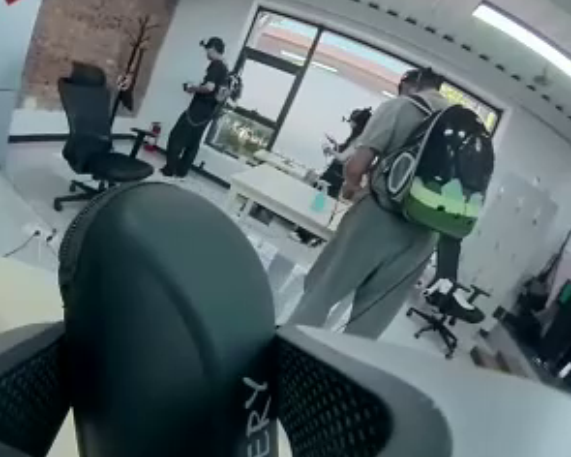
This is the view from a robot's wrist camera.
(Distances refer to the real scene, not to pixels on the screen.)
The distance separating the spot at (151,171) and the spot at (382,39) is roughly three hundred twenty-seven centimetres.
In camera coordinates, the spot at (237,113) has a depth of four hundred seven centimetres.
As far as I can tell, the spot at (324,74) is three hundred eighty centimetres from the camera.
The spot at (119,16) lies at roughly two hundred fifty centimetres from the camera.
The spot at (151,171) sits one hundred ninety-nine centimetres from the camera.
